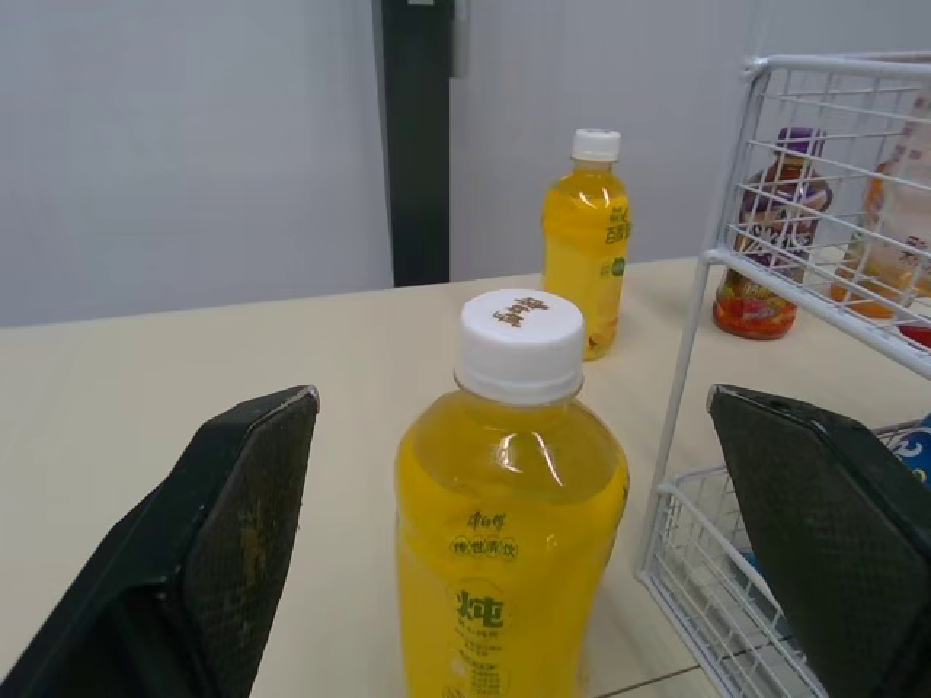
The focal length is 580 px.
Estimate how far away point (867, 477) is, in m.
0.065
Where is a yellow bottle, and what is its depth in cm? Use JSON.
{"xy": [509, 538], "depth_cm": 13.2}
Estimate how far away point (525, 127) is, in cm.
64.8
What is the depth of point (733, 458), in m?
0.093
